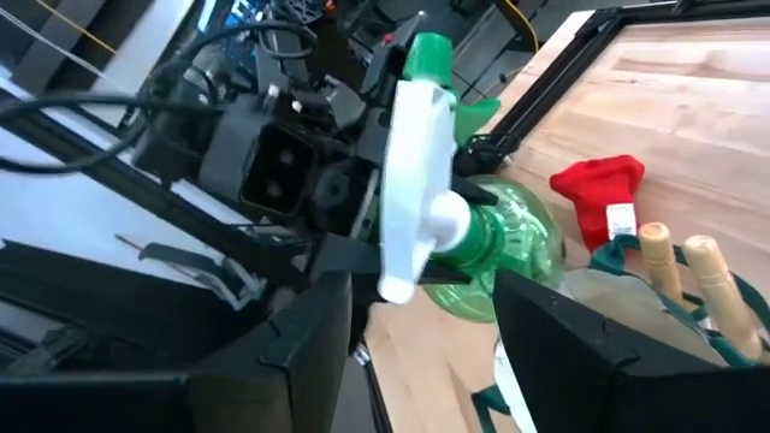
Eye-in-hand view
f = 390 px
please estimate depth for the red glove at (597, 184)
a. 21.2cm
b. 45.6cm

b. 45.6cm

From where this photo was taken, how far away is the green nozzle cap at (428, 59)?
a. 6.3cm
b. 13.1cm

b. 13.1cm

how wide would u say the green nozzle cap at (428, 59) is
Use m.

0.014m

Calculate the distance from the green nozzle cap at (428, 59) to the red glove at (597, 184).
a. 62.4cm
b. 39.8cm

b. 39.8cm

